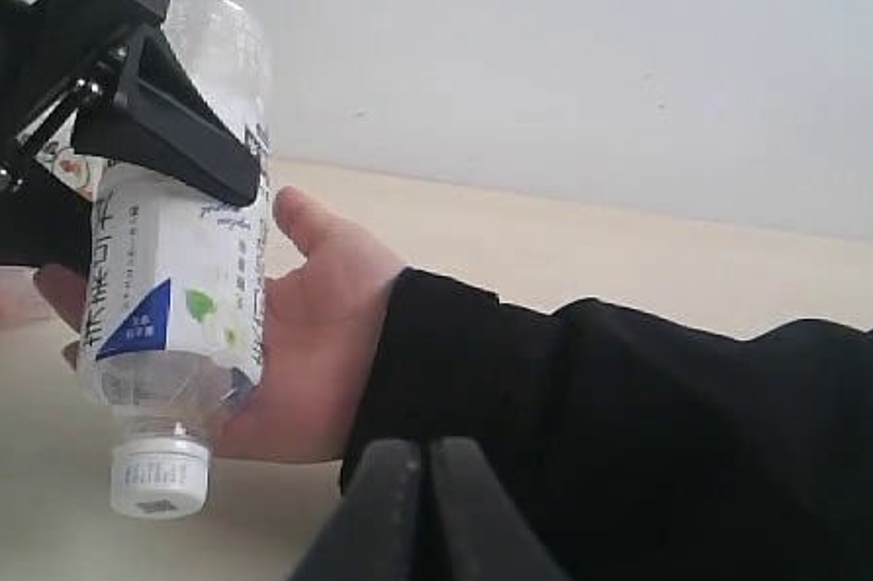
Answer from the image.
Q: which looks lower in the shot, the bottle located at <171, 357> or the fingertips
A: the fingertips
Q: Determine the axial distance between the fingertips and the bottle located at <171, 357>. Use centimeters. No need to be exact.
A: 15 centimeters
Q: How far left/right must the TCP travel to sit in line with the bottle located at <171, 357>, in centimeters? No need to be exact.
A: 7 centimeters left
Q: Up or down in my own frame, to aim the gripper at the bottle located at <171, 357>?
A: down
